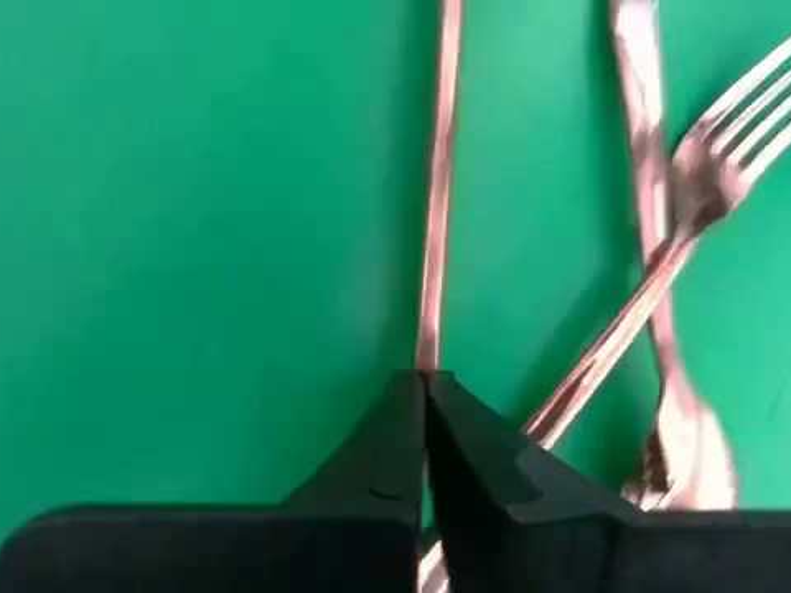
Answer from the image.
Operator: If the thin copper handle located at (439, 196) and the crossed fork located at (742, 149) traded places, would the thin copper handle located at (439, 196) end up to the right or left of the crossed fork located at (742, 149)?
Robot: right
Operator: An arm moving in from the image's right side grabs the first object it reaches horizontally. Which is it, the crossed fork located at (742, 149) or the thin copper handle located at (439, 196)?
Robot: the crossed fork
